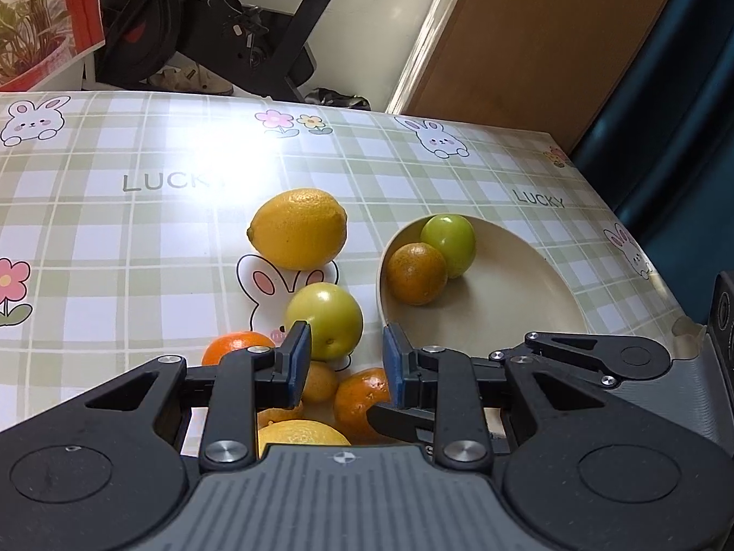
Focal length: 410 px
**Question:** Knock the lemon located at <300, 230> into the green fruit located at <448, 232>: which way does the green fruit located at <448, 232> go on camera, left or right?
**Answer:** right

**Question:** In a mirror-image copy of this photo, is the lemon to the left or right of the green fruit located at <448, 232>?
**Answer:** right

